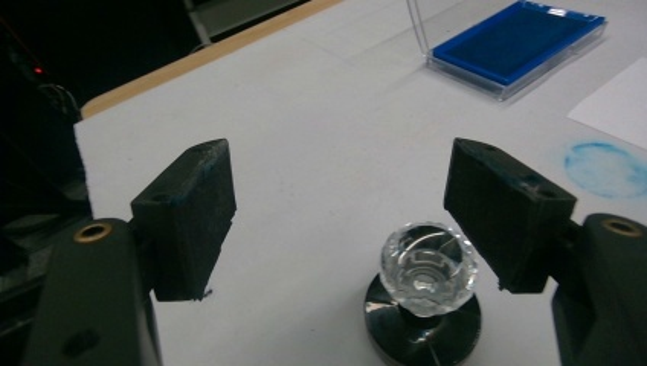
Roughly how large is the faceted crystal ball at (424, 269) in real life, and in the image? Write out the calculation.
Actual size ≈ 3.5 cm
Endpoints: (382, 269), (476, 269)
Size in pixels = 476 - 382 = 94 px
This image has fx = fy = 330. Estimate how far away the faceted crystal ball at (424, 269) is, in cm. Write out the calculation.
Distance from the camera = focal length · actual size / size in pixels = 330 · 3.5 / 94 = 12.3 cm
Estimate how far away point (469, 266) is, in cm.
12.3
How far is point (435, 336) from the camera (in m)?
0.15
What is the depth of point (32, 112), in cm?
131.6
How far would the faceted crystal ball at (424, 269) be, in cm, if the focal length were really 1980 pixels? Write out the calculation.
Distance from the camera = focal length · actual size / size in pixels = 1980 · 3.5 / 94 = 73.7 cm
